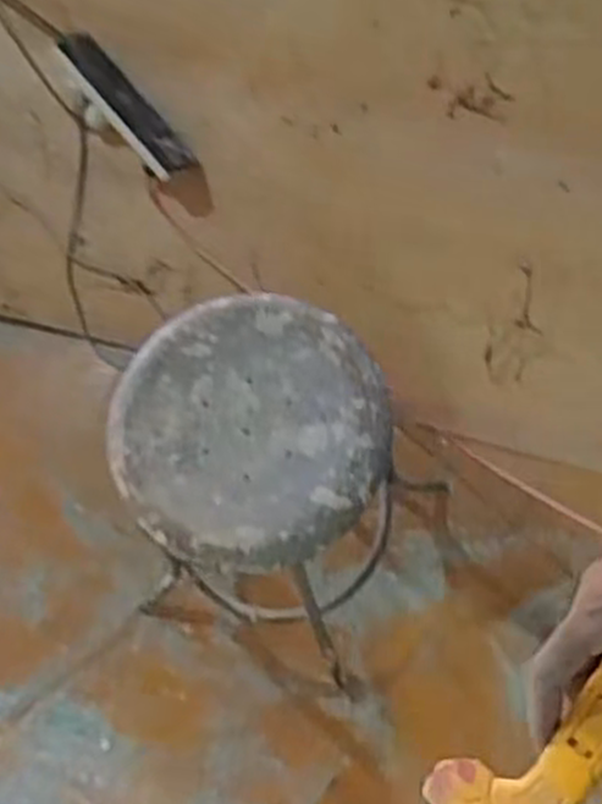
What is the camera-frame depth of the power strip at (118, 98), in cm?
137.3
